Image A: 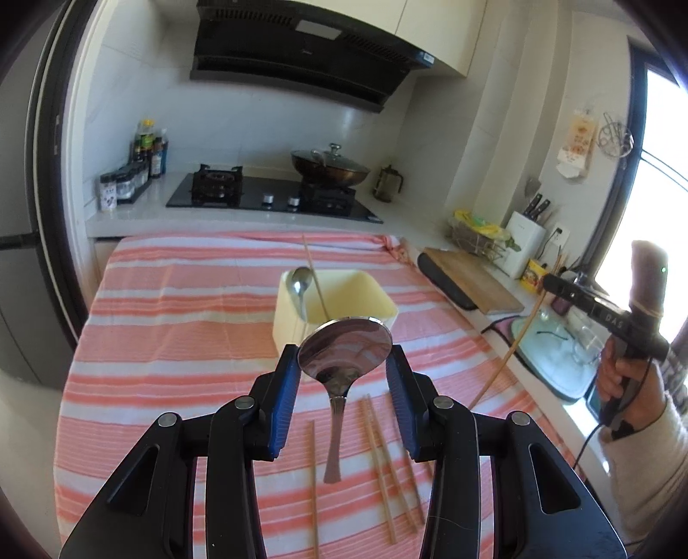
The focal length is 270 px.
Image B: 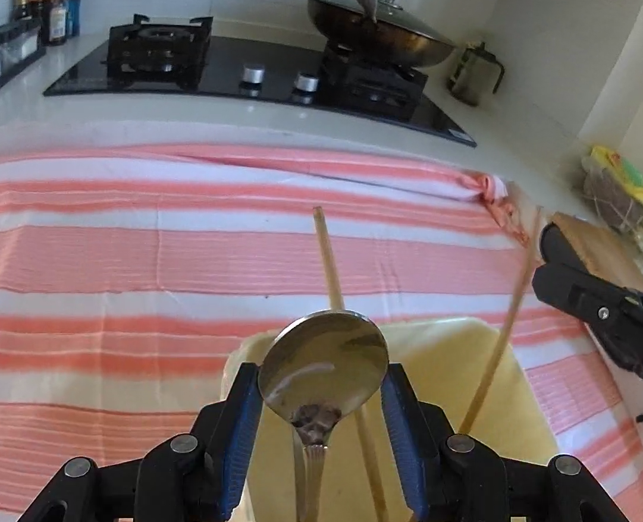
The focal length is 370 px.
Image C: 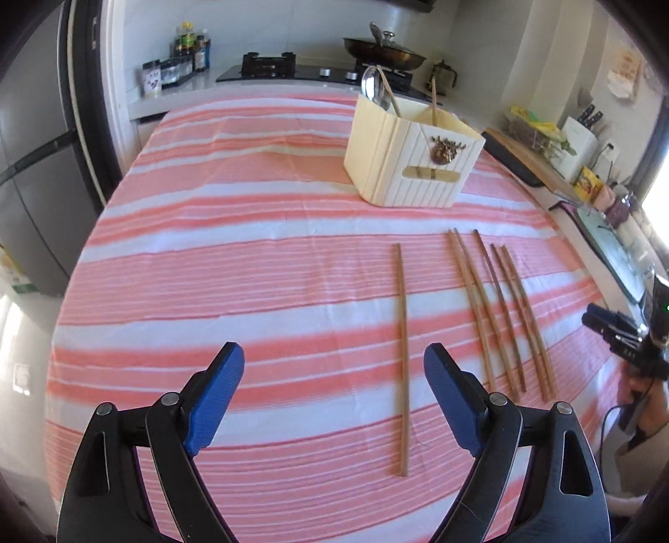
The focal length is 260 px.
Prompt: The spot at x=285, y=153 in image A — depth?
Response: Maybe 1.123 m.

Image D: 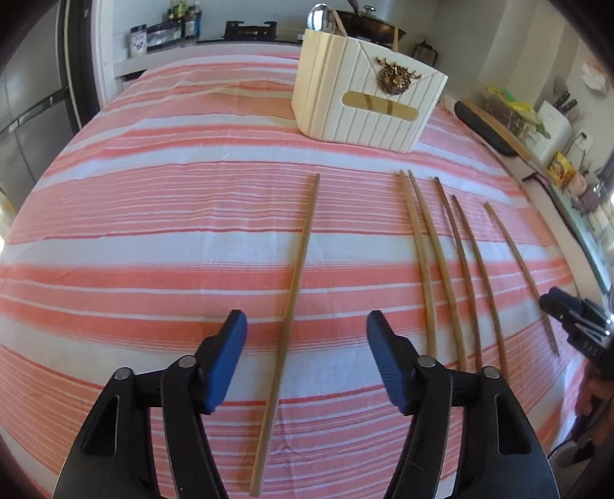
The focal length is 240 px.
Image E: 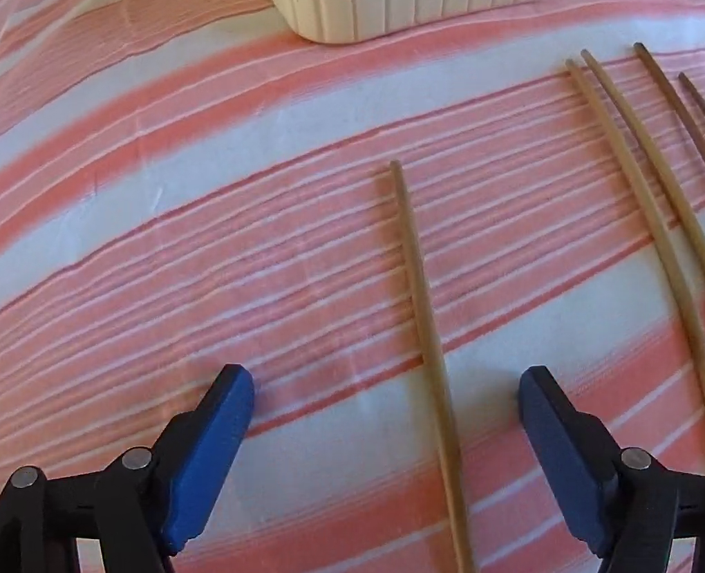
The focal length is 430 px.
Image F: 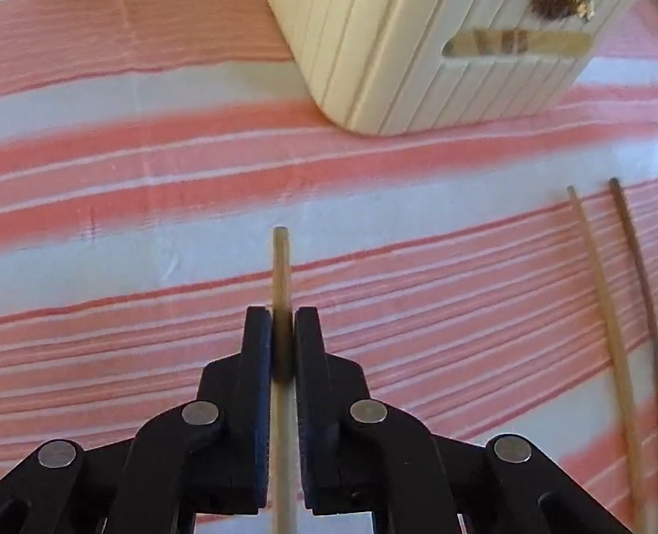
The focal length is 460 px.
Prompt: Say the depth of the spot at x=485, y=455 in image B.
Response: Somewhere near 0.069 m.

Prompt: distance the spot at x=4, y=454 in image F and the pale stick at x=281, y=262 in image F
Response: 0.118 m

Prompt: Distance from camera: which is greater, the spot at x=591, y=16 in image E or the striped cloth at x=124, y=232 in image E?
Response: That's the spot at x=591, y=16 in image E.

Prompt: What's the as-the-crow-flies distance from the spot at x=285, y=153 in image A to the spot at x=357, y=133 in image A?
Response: About 0.373 m apart.

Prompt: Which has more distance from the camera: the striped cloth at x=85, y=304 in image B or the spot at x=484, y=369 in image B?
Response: That's the striped cloth at x=85, y=304 in image B.

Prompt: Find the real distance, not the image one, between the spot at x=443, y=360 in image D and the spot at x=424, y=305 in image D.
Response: About 0.042 m, straight-line.

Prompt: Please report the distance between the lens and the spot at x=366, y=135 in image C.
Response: Somewhere near 0.293 m.

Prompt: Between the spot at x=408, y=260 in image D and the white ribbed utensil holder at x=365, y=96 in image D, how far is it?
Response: I get 0.172 m.

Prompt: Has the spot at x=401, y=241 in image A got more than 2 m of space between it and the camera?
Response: no

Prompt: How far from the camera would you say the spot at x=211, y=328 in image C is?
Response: That's 0.191 m.

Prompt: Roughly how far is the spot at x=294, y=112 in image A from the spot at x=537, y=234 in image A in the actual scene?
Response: It comes to 1.161 m.

